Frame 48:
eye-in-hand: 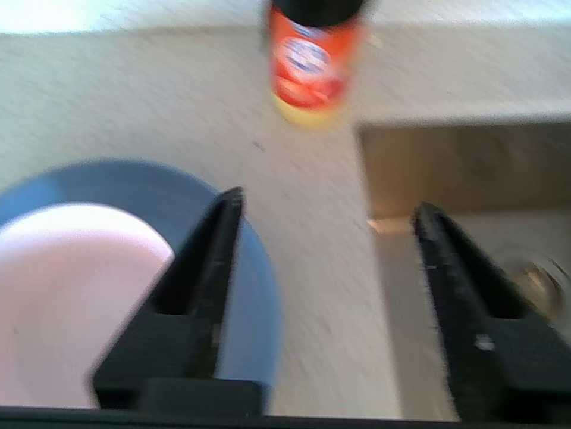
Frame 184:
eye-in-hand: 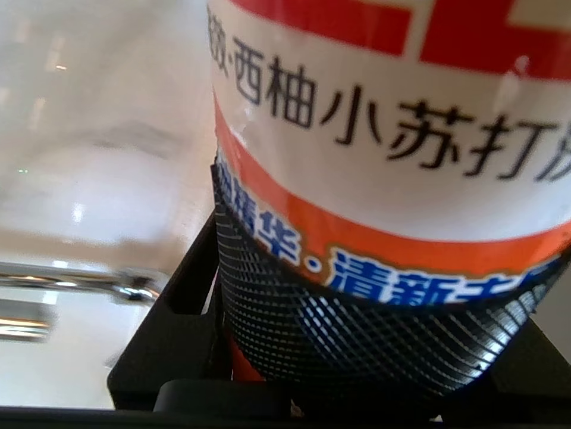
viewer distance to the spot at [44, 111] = 0.41 m
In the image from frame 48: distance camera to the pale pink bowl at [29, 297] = 0.21 m
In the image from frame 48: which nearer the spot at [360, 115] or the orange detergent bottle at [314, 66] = the orange detergent bottle at [314, 66]
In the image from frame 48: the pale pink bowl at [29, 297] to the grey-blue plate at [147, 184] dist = 0.09 m
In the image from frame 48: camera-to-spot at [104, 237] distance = 0.22 m
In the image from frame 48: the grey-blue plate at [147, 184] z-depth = 0.24 m
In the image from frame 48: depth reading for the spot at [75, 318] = 0.21 m
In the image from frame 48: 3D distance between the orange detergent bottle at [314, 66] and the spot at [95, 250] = 0.17 m
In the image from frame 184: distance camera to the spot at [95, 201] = 0.46 m
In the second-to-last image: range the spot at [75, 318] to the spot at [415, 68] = 0.30 m
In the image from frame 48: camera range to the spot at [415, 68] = 0.31 m
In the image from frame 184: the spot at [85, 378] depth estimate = 0.50 m
